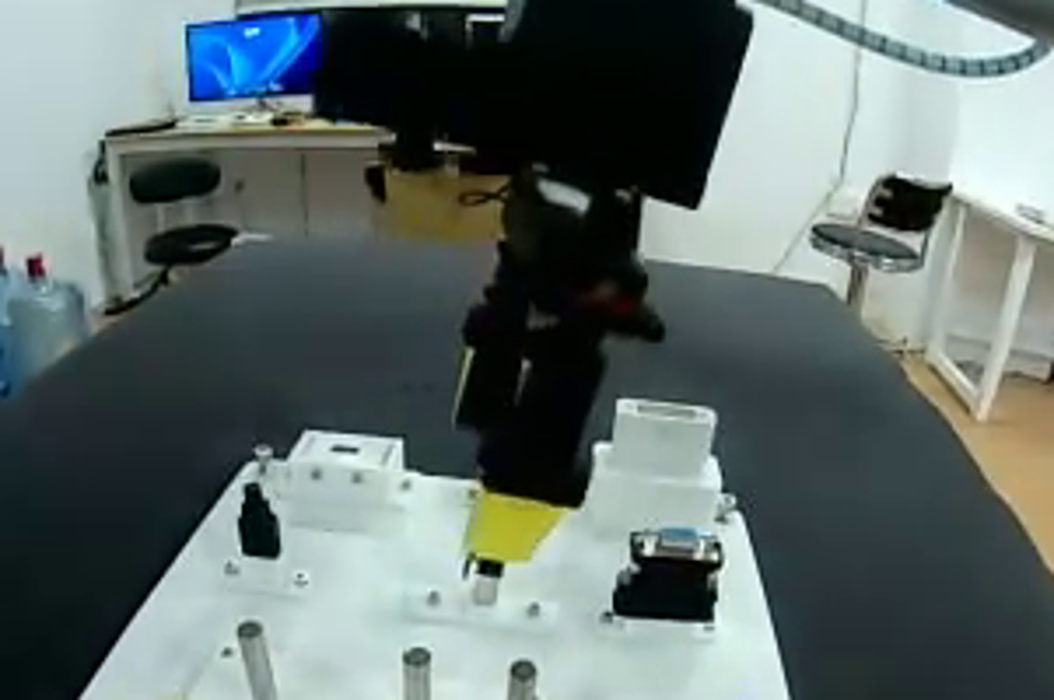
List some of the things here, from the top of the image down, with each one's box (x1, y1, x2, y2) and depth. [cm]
- computer monitor: [186, 10, 326, 105], 259.7 cm
- white desk: [91, 119, 389, 298], 283.6 cm
- black stool: [105, 158, 238, 315], 212.8 cm
- black stool: [809, 175, 949, 315], 198.0 cm

